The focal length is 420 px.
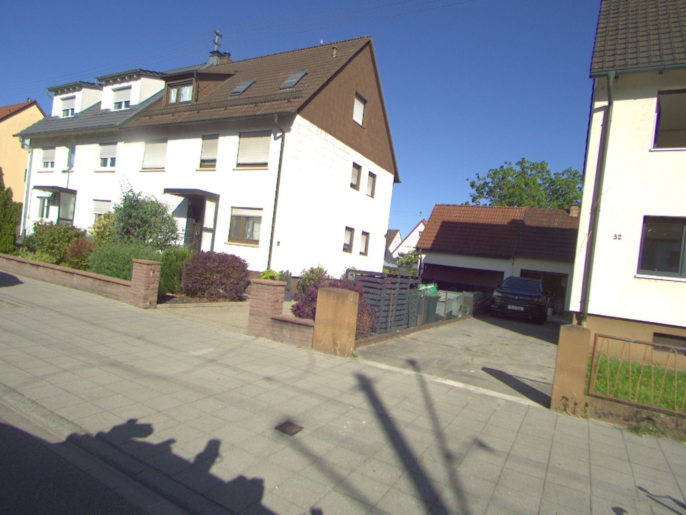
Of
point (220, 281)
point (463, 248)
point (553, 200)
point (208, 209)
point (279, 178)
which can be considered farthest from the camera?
point (553, 200)

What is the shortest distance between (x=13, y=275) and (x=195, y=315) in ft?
20.8

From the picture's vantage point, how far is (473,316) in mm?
15119

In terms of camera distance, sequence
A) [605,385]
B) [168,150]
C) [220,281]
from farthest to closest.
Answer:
[168,150] > [220,281] > [605,385]

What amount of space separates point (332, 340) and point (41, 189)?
21268mm

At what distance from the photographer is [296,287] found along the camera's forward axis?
15.5 metres

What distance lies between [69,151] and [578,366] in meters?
24.9

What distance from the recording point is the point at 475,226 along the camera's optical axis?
25306 mm

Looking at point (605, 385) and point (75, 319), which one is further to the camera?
point (75, 319)

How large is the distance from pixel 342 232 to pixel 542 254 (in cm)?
1122

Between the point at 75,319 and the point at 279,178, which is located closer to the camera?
the point at 75,319

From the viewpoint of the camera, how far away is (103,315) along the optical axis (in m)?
7.47

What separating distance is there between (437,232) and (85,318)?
70.1ft

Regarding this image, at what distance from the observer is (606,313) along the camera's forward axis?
32.4 feet

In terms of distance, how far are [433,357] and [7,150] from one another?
3761 centimetres

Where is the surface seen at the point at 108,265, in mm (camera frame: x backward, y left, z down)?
(-10592, 6007, 194)

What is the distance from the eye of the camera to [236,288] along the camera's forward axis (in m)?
11.0

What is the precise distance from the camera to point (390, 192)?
2198cm

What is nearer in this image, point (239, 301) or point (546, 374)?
point (546, 374)

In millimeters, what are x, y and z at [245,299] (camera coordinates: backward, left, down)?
(-12158, 2831, 1177)

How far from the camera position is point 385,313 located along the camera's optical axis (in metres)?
8.43

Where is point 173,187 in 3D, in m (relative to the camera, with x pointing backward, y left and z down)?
(-17.43, 7.08, -2.81)

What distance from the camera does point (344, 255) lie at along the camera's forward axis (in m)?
18.4
